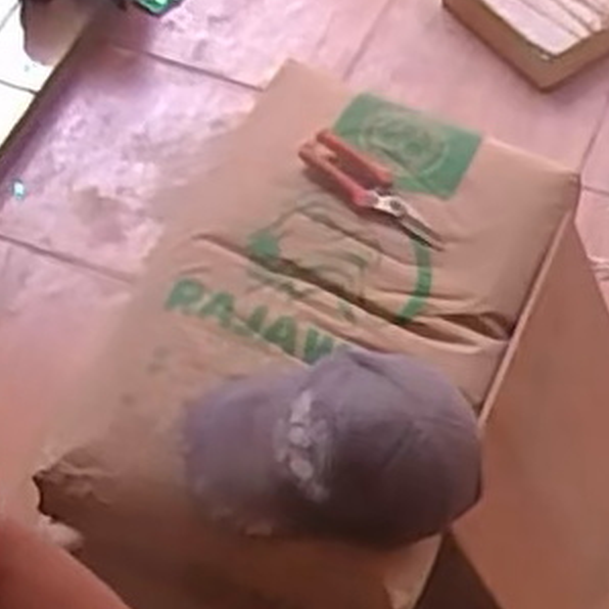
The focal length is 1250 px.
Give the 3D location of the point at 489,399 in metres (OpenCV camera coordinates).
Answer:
(0.180, 0.093, 1.205)

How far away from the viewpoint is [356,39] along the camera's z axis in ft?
6.022

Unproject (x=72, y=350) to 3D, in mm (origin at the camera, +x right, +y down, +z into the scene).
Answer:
(-298, 60, 1640)

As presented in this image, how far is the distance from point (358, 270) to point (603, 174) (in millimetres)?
648

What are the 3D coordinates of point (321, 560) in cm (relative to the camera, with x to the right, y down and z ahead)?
(1.5, 21.9, 105.8)

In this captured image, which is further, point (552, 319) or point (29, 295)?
point (29, 295)

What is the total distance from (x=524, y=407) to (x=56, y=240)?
710mm

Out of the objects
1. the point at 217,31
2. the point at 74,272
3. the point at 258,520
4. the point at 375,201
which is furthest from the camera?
the point at 217,31

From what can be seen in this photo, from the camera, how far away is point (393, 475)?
101.6 cm

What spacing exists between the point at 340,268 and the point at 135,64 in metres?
0.769

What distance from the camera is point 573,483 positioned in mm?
1357

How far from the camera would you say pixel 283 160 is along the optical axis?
126.5 centimetres

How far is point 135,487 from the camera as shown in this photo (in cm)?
110.4

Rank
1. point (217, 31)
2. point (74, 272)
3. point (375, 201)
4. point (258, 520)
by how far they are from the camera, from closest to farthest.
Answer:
point (258, 520) → point (375, 201) → point (74, 272) → point (217, 31)

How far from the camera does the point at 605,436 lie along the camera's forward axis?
1.416 meters

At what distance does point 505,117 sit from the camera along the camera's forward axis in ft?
5.830

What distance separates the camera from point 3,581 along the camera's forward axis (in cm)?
44.5

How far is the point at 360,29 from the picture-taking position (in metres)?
1.841

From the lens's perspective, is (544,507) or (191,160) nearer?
(544,507)

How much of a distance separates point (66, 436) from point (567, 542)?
1.851ft

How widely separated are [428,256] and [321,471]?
0.927ft

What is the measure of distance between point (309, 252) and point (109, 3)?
0.769 metres

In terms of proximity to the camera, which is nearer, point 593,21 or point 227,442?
point 227,442
